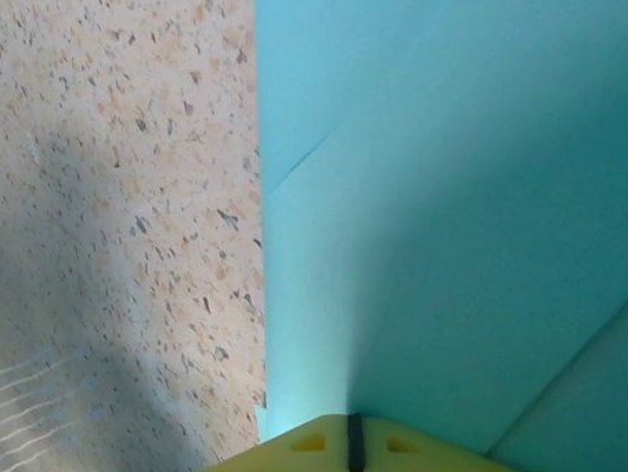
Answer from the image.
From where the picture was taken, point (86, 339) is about 0.199 m away.
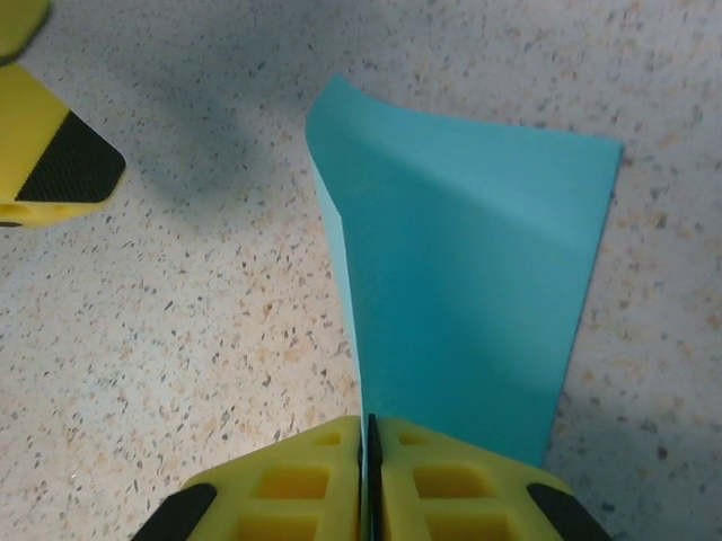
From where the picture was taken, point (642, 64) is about 0.134 m away.
